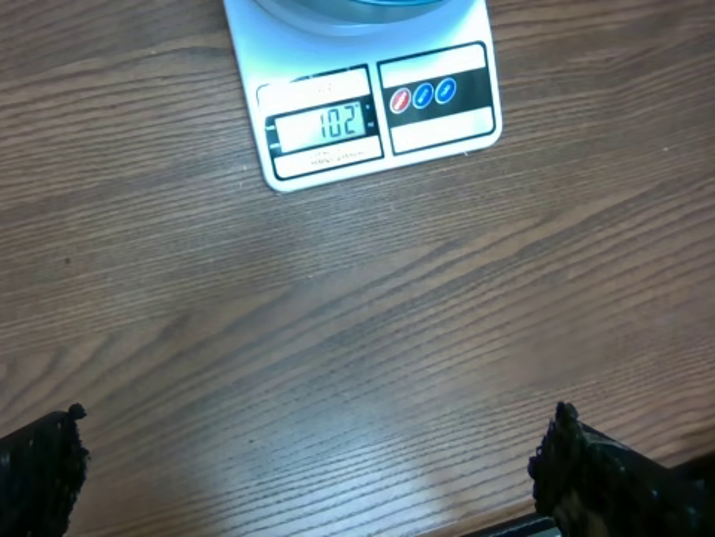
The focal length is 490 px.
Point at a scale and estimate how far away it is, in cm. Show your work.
Pixel: (373, 99)
Endpoints: (247, 98), (493, 44)
Size in pixels = sqrt((493 - 247)**2 + (98 - 44)**2) = 252 px
Physical size ~ 15.3 cm
Distance = focal length * physical size / size in pixels = 490 * 15.3 / 252 = 29.8 cm
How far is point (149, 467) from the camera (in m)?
0.32
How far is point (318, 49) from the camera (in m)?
0.28
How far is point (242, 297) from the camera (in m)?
0.31
